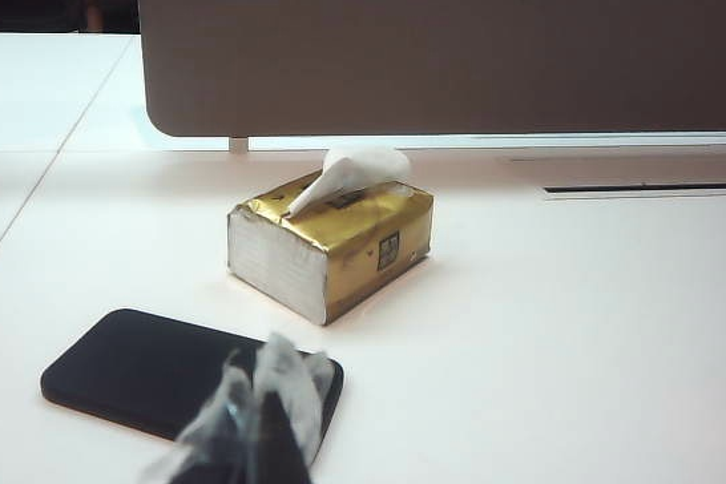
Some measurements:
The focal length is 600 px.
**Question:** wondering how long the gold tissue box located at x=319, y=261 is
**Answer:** 150 mm.

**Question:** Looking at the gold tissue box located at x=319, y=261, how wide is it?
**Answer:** 90 mm.

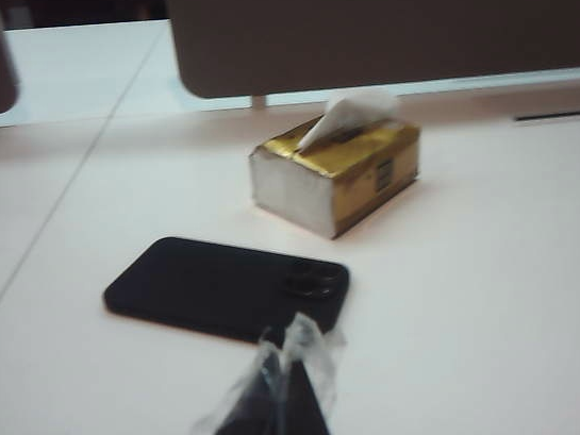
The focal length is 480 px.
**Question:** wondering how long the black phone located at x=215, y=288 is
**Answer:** 161 mm.

